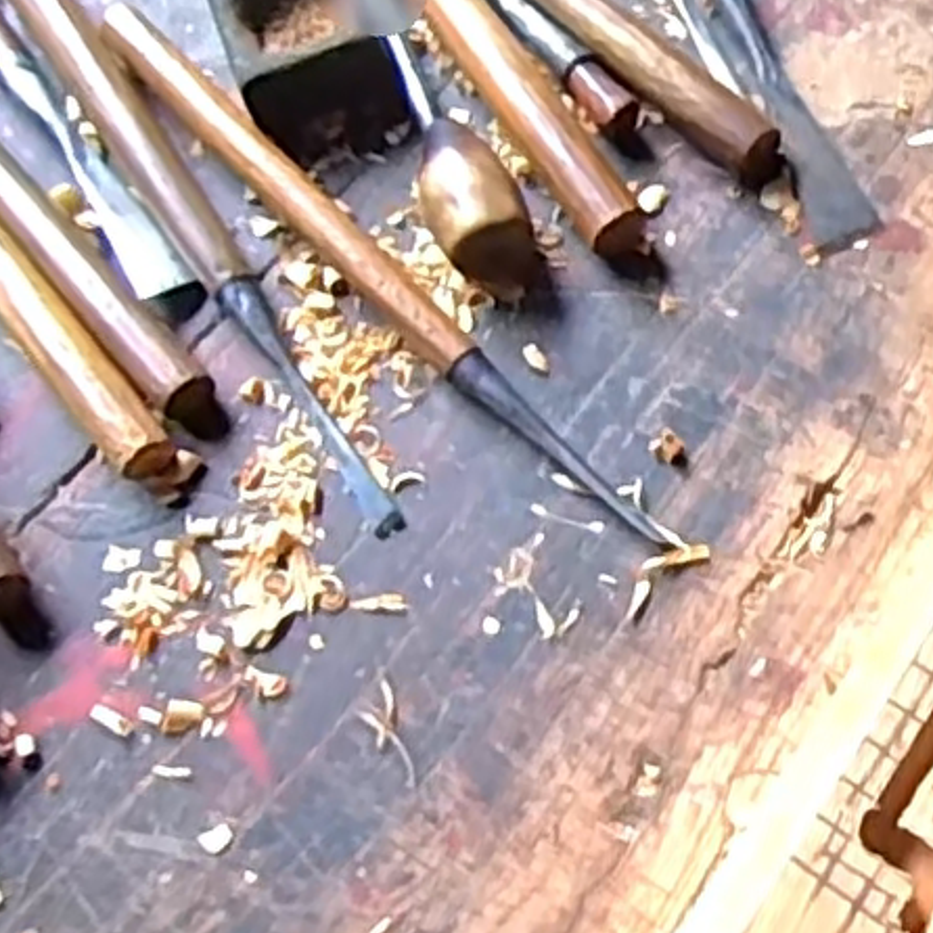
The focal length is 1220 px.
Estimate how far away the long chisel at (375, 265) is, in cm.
35.2
